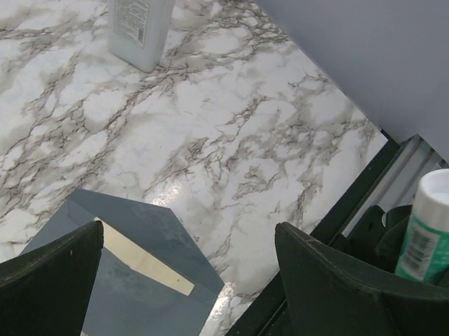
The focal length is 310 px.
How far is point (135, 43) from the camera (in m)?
0.420
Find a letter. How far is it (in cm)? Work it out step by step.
Position in the image: (147, 262)
Edges: (136, 271), (149, 253)
Span in the image = sqrt((149 - 136)^2 + (271 - 253)^2) = 22 px
Real span ≈ 2.6 cm
Distance = focal length * real span / span in the image = 310 * 2.6 / 22 = 36.6 cm
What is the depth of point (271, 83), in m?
0.533
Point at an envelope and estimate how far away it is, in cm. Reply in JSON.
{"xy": [145, 311], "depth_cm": 34.9}
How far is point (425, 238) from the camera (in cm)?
11.0
